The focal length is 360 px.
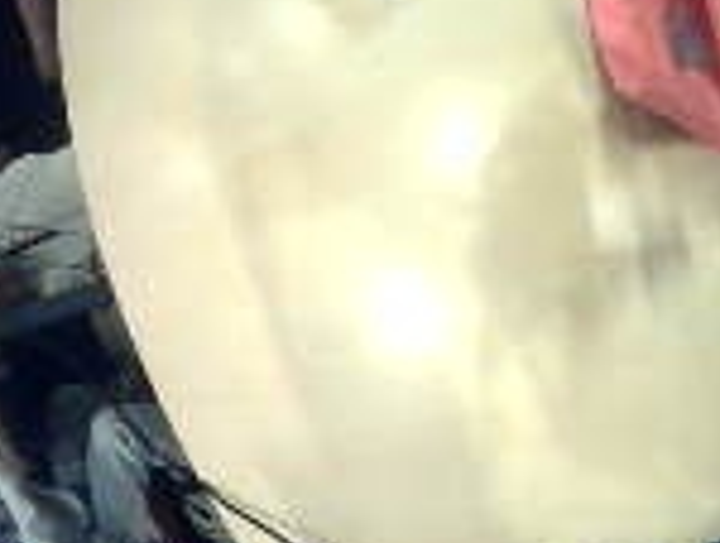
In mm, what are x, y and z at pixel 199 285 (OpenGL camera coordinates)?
(-127, -9, -271)

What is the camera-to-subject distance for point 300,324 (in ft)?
0.798

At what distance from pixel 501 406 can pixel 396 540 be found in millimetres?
162

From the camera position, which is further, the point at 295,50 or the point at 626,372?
the point at 295,50

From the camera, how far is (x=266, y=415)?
0.888ft

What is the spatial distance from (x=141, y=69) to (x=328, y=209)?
21.6 centimetres

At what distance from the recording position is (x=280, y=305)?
0.808ft

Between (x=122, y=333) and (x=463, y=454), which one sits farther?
(x=122, y=333)

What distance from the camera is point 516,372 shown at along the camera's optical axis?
0.646 ft

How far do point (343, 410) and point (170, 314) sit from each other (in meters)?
0.173

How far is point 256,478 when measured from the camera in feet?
0.955

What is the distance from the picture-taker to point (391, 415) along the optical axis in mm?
231

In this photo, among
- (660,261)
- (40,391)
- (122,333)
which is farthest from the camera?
(122,333)

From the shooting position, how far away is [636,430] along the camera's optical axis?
0.173 m

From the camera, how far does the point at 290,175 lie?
0.227m

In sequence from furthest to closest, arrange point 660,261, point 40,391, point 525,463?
1. point 40,391
2. point 525,463
3. point 660,261

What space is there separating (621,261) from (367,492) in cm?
24.2

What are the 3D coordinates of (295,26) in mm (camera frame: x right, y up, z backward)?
(-40, 159, -209)

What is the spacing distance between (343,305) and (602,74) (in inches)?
7.89

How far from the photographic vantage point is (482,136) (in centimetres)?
18.5

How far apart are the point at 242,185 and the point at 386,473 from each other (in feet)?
0.765

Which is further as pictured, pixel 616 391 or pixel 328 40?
pixel 328 40

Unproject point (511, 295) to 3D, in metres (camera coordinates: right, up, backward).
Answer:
(0.085, -0.012, -0.192)
